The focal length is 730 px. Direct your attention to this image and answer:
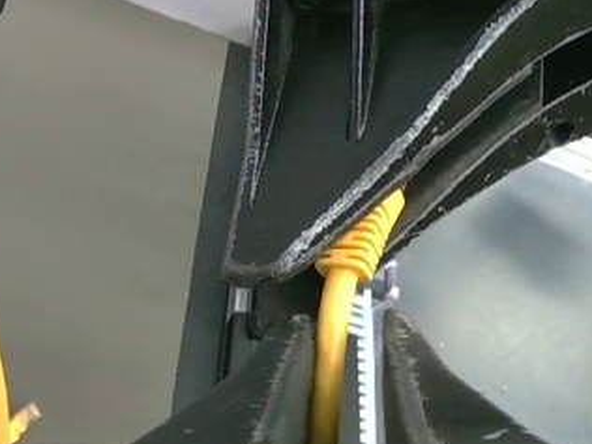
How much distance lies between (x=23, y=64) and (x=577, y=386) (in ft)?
2.003

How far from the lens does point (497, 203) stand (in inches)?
32.85

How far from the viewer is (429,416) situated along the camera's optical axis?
0.292 ft

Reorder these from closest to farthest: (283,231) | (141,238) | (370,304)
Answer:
(283,231) < (141,238) < (370,304)

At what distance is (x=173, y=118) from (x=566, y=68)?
57.0 cm

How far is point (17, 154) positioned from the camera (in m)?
0.604

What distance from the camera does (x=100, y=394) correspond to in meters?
0.520

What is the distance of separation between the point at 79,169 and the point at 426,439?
57.8 cm

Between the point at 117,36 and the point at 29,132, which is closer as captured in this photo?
the point at 29,132

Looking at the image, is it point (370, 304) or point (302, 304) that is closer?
point (302, 304)

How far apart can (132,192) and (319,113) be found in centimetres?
49.4

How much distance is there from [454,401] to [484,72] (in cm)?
7.6

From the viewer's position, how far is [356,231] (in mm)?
145

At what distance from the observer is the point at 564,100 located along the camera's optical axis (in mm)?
164

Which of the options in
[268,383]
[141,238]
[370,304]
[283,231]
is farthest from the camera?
[370,304]

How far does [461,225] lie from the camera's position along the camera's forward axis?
785 mm

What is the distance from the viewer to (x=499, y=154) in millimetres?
164

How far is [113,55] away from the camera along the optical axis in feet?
2.342

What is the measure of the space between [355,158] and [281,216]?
1.9 cm

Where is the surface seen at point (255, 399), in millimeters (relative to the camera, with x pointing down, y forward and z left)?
(23, 96, 5)

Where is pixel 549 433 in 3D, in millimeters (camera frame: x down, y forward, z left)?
(199, 670, -238)

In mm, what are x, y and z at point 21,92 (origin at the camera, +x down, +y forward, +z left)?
(-110, 640, 234)

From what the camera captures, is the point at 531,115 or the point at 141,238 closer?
the point at 531,115
